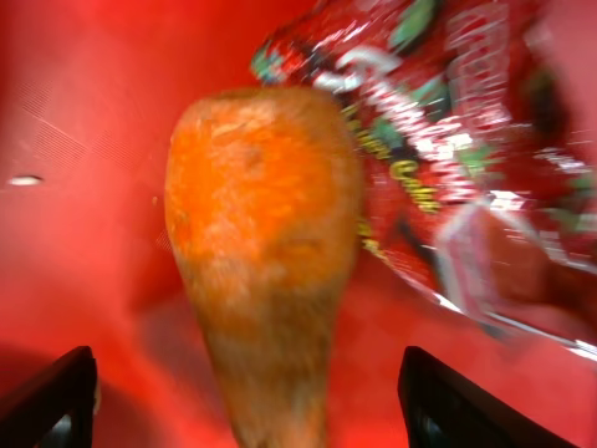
If the wrapper and the carrot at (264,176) were slid sideways until both sat on one line of sight from the camera, which would be hidden behind the other, the wrapper or the carrot?
the wrapper
Would a camera move just long enough to touch the carrot be too short to touch the wrapper?
yes
Suppose a toy car drives from the wrapper straight to the photo's right side. Does it have to cross the middle of the photo?
no
Which has fewer pixel columns between it and the image's left edge: the wrapper or the carrot?
the carrot
